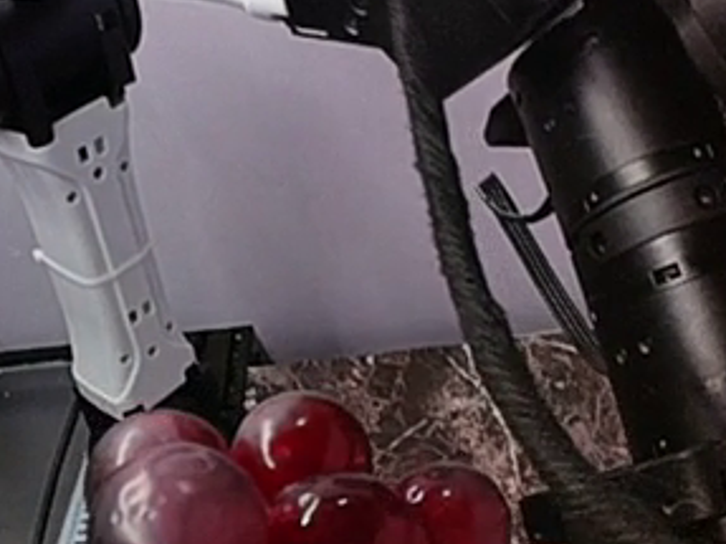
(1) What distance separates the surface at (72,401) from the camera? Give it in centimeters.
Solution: 72.8 cm
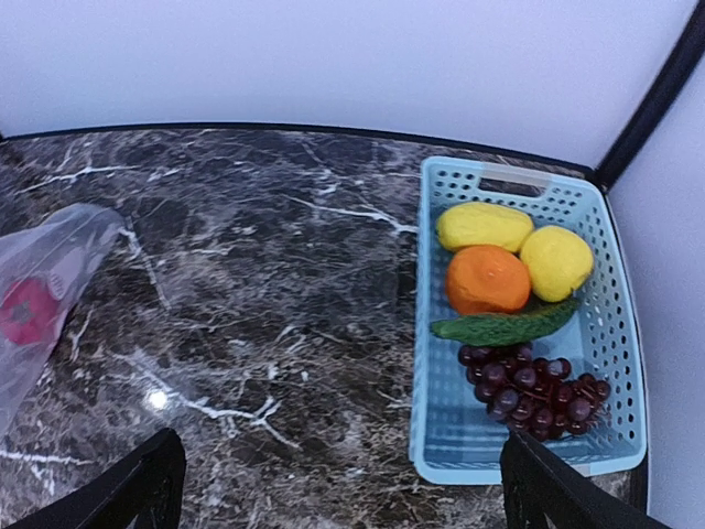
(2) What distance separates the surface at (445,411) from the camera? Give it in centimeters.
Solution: 32.3 cm
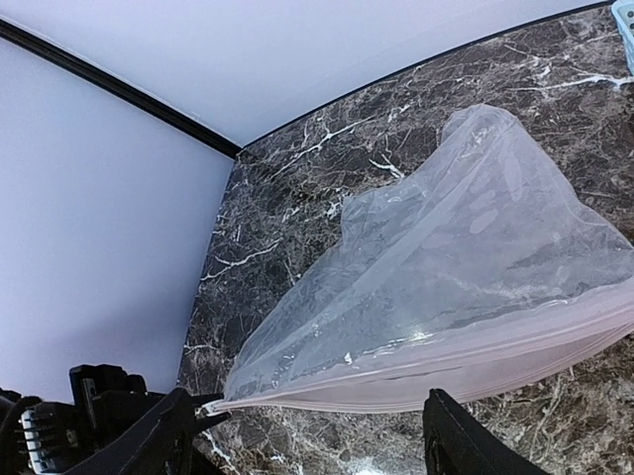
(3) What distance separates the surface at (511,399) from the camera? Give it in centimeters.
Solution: 24.4 cm
